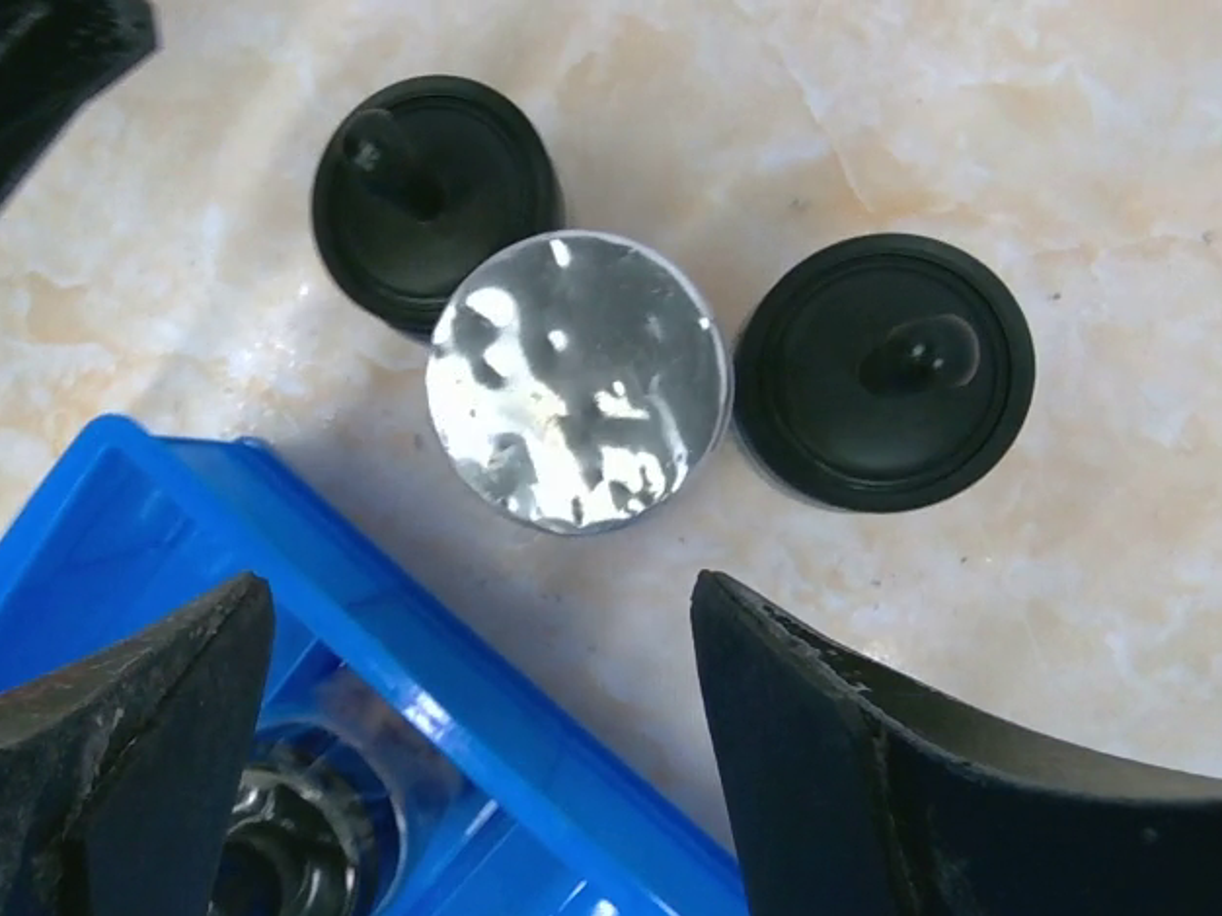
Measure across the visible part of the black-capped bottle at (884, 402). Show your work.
Actual size ~ 6.1 cm
Opposite edges: (884, 234), (884, 511)
Size in the image = 511 - 234 = 277 px
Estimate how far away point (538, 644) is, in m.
0.310
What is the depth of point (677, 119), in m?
0.297
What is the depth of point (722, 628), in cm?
12.9
